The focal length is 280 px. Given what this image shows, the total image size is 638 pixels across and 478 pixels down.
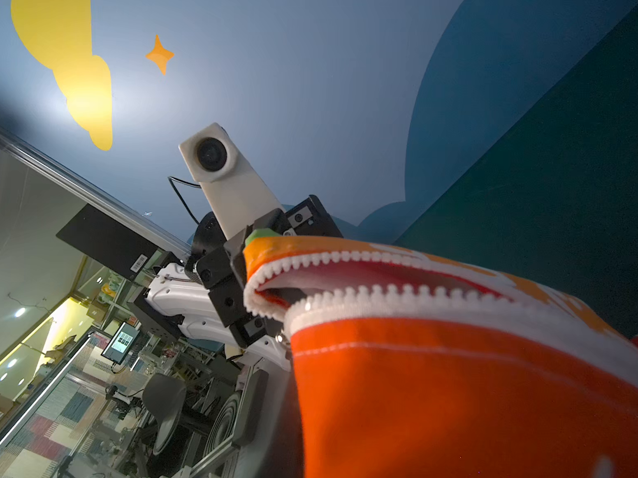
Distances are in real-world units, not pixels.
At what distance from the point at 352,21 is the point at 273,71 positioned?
0.556 feet

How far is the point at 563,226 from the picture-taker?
0.362 m

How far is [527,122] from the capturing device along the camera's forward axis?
50.6 centimetres

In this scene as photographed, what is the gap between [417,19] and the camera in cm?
48.5

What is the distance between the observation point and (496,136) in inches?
22.26

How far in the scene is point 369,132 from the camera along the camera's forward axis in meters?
0.585

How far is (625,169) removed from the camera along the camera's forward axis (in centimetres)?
33.6

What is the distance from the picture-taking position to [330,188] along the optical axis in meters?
0.653

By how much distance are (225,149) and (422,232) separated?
50.6cm

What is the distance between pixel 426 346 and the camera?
0.066m

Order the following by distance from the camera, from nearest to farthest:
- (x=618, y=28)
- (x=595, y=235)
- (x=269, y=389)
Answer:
1. (x=595, y=235)
2. (x=618, y=28)
3. (x=269, y=389)

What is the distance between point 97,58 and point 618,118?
2.942 ft

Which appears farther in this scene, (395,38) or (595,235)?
(395,38)

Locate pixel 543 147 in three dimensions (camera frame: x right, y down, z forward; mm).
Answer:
(352, -136, 450)

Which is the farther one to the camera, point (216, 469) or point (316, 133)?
point (216, 469)

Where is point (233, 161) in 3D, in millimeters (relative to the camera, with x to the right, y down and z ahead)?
(-57, -48, 177)

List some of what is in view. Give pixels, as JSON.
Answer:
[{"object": "zipper", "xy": [375, 292]}]

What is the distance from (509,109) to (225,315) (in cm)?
62.3
